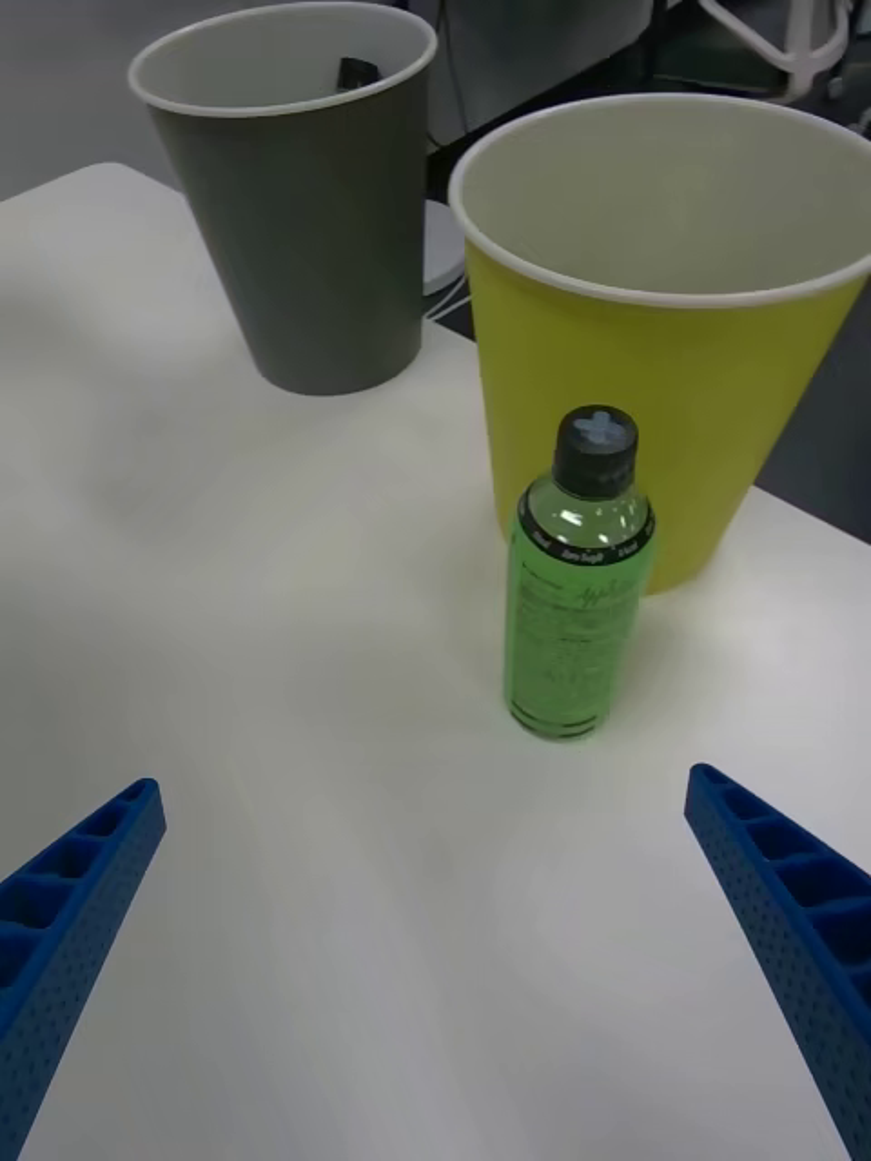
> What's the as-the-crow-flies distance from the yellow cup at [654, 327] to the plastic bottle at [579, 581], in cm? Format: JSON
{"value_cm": 10.6}
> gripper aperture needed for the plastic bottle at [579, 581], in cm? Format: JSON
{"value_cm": 5.8}
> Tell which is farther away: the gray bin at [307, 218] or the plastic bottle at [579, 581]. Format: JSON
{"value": "gray bin"}
